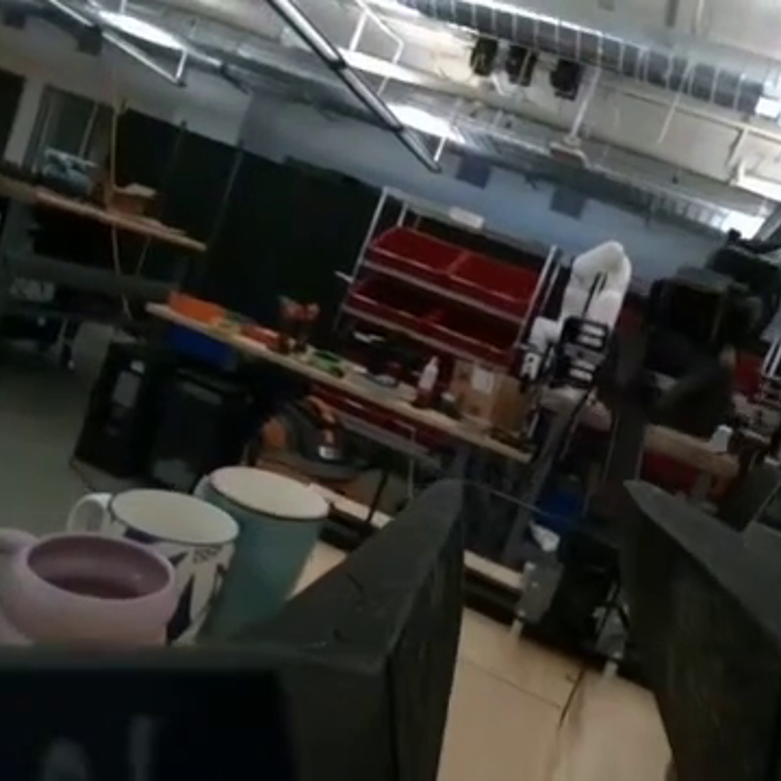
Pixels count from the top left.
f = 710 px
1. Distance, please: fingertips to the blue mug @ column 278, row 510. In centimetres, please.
43.8 centimetres
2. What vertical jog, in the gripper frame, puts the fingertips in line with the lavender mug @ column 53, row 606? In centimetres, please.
down by 15.2 centimetres
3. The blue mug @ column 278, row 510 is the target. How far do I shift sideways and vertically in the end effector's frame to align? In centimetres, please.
left by 16.4 centimetres, then down by 19.7 centimetres
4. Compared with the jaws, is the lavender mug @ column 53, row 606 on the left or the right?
left
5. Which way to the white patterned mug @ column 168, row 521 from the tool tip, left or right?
left
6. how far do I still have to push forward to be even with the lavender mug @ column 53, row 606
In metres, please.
0.182 metres
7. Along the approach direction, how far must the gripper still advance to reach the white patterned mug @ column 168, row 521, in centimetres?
29.8 centimetres
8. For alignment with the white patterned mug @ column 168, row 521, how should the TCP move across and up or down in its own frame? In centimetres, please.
left by 21.7 centimetres, then down by 17.3 centimetres
